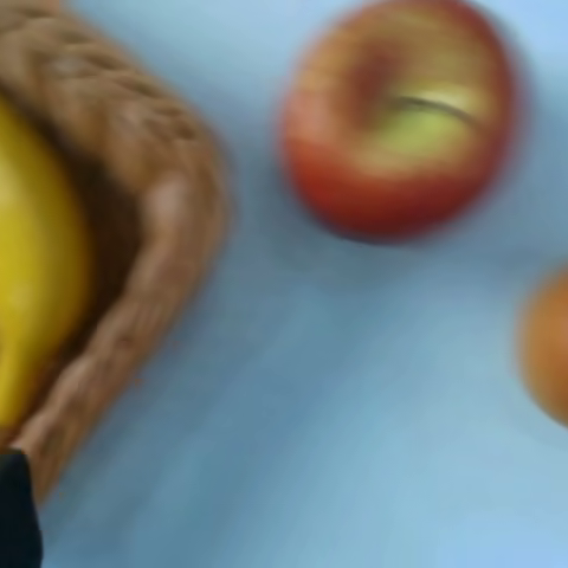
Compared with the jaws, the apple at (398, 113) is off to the right.
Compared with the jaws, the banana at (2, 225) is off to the left.
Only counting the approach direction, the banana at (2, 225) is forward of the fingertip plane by 13.3cm.
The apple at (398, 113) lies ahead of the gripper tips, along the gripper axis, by 11.6cm.
